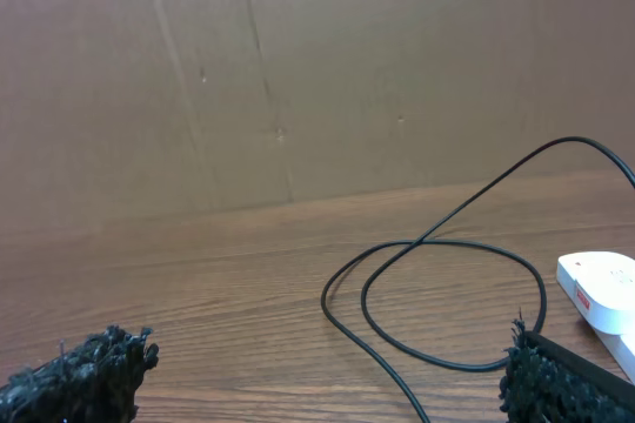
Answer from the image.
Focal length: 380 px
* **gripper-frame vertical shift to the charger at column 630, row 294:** down by 0.09 meters
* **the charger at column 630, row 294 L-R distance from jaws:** right by 0.21 meters
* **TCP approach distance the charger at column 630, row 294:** 0.14 meters
